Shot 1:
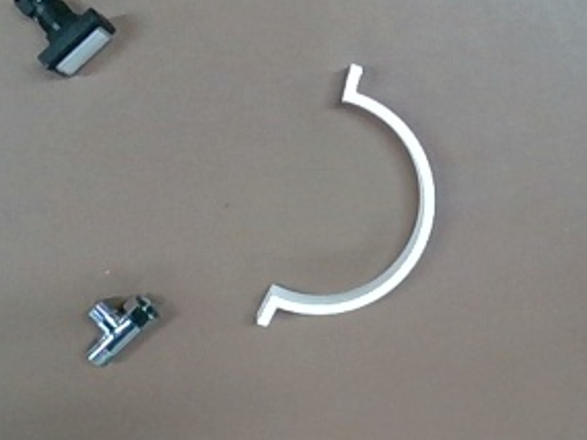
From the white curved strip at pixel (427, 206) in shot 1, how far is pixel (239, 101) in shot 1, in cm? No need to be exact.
roughly 15 cm
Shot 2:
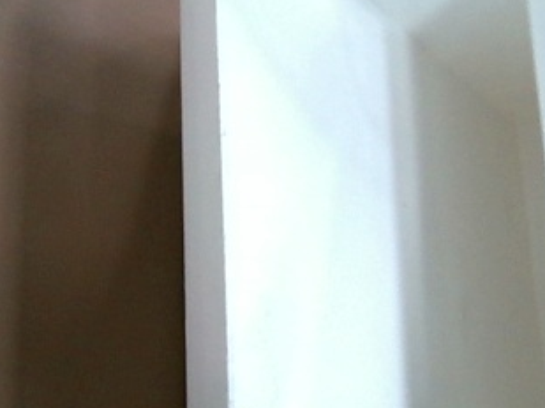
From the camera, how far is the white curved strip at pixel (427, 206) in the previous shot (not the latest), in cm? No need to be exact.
roughly 56 cm
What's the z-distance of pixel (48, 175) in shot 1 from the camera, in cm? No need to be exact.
roughly 57 cm
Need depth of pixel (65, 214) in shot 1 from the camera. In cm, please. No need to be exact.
roughly 58 cm
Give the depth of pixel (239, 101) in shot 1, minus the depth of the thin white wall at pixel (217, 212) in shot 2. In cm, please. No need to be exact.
41 cm
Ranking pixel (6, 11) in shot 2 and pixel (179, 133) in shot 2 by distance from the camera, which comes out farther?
pixel (179, 133) in shot 2
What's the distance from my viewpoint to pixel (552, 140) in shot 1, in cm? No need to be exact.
roughly 57 cm
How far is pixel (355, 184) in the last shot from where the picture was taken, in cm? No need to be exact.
roughly 26 cm
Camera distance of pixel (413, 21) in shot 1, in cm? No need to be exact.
roughly 56 cm
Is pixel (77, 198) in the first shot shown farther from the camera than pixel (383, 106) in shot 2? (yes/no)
yes
